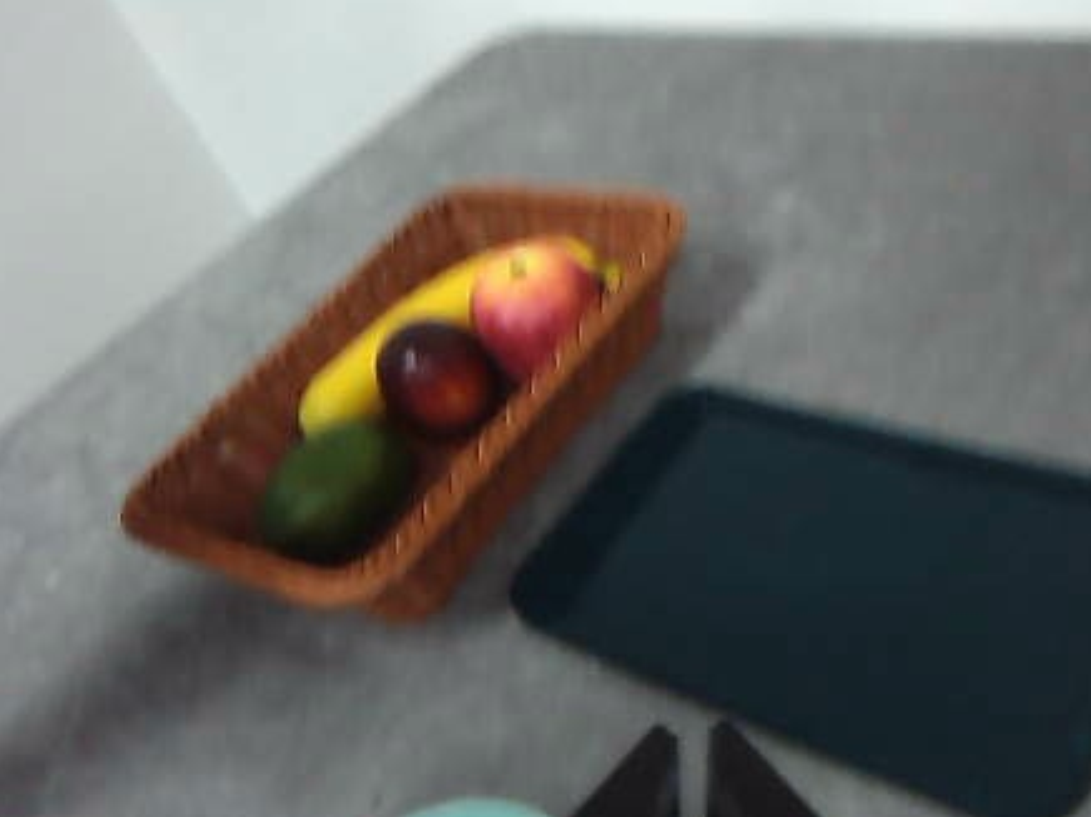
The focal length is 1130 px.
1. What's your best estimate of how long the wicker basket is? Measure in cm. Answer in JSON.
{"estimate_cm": 28.8}
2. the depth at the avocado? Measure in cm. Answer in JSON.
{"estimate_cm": 54.9}
